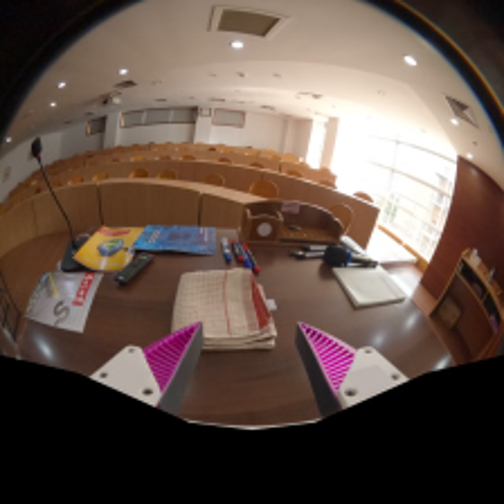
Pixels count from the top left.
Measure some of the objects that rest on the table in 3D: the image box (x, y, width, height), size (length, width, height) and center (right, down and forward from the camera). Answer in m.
1. folded beige cloth: [171, 268, 106, 81], [0.192, 0.170, 0.057], [-0.062, 0.113, 0.388] m

